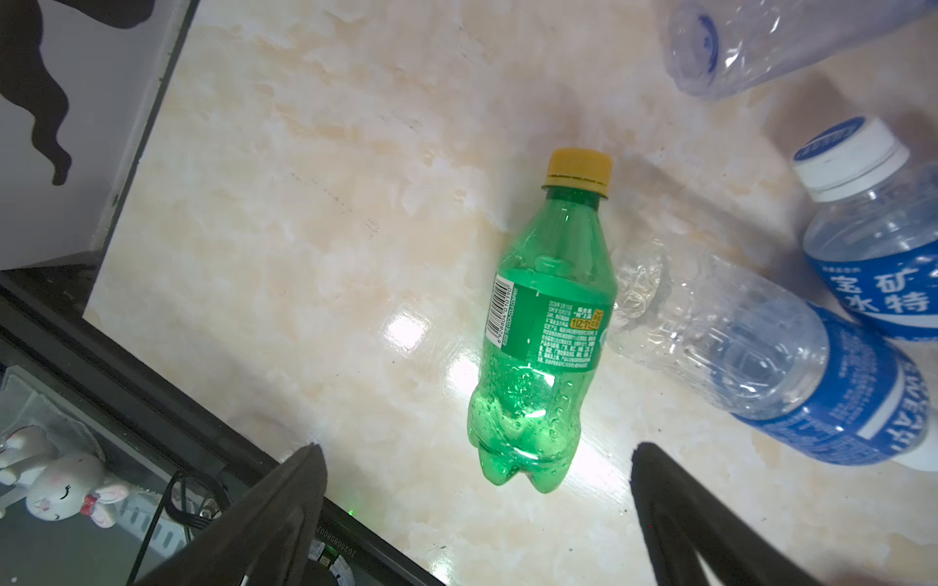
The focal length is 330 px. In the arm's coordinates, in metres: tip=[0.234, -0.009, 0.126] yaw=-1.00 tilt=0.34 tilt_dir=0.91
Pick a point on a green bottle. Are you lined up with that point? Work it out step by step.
Green bottle: at (555, 279)
Where the gripper would land: (488, 362)
Gap right in the image ≈ 0.031 m
Gap up in the image ≈ 0.042 m
Image right, in the arm's axes = (cos(yaw), sin(yaw)) = (cos(-1.00), sin(-1.00)) = (0.540, -0.841)
Image up, in the arm's axes = (-sin(yaw), cos(yaw)) = (0.841, 0.540)
Move = gap right × image right + gap up × image up = 0.031 × (0.540, -0.841) + 0.042 × (0.841, 0.540) = (0.052, -0.003) m
Goal = tip + move = (0.234, -0.009) + (0.052, -0.003) = (0.286, -0.012) m
Distance to move = √(0.052² + (-0.003)²) = 0.052 m
Lined up (within 0.02 m)? 0.052 ≥ 0.02, so no
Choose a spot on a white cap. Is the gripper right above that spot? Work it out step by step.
White cap: at (855, 153)
Where the gripper would land: (488, 362)
Gap right in the image ≈ 0.154 m
Gap up in the image ≈ 0.092 m
Image right, in the arm's axes = (cos(yaw), sin(yaw)) = (cos(-1.00), sin(-1.00)) = (0.540, -0.841)
Image up, in the arm's axes = (-sin(yaw), cos(yaw)) = (0.841, 0.540)
Move = gap right × image right + gap up × image up = 0.154 × (0.540, -0.841) + 0.092 × (0.841, 0.540) = (0.161, -0.080) m
Goal = tip + move = (0.234, -0.009) + (0.161, -0.080) = (0.395, -0.089) m
Distance to move = √(0.161² + (-0.080)²) = 0.180 m
Lined up (within 0.02 m)? 0.180 ≥ 0.02, so no
